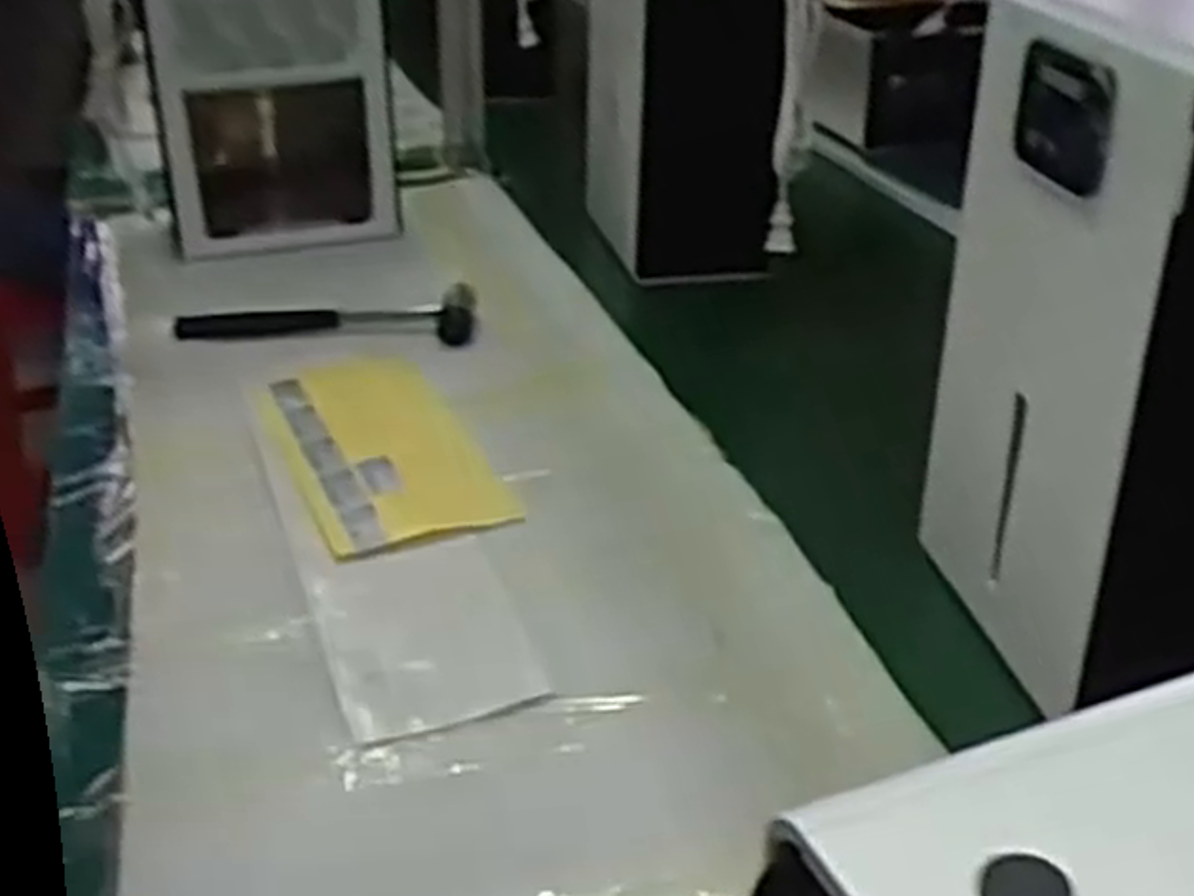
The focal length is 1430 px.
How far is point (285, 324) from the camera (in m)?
1.167
